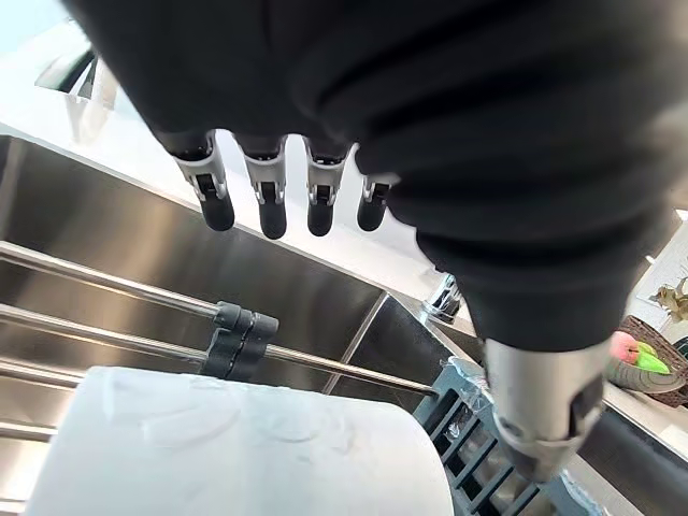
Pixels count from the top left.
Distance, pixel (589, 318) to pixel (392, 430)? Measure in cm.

9.4 cm

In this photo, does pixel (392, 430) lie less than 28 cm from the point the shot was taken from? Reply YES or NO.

YES

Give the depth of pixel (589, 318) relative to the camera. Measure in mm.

61 mm

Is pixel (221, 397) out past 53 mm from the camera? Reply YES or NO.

YES

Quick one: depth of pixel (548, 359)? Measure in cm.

6.9 cm

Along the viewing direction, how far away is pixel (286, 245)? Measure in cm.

37.7 cm

